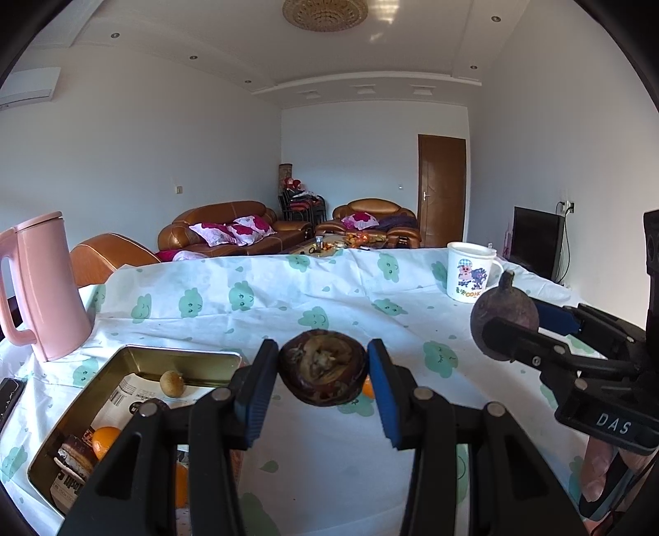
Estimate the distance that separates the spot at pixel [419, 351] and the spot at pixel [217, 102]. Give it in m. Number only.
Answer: 3.88
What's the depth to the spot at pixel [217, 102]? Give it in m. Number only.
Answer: 2.65
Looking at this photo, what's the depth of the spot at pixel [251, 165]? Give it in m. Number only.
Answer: 3.70
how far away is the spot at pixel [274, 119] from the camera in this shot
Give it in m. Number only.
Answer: 4.03
